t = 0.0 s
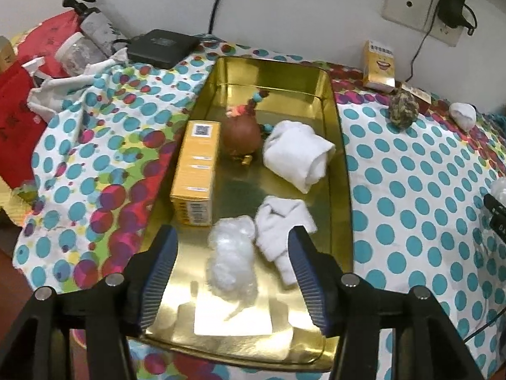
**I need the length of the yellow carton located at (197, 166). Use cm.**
9.5 cm, roughly.

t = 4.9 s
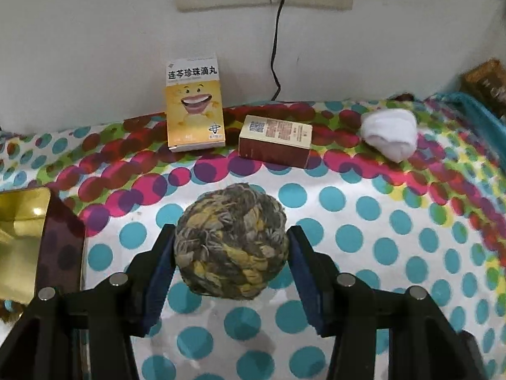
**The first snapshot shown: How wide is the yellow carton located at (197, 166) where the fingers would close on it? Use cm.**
Best guess: 3.2 cm.

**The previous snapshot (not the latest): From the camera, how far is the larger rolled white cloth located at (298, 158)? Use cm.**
I'd estimate 22.0 cm.

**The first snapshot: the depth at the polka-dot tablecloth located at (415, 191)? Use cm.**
25.1 cm from the camera.

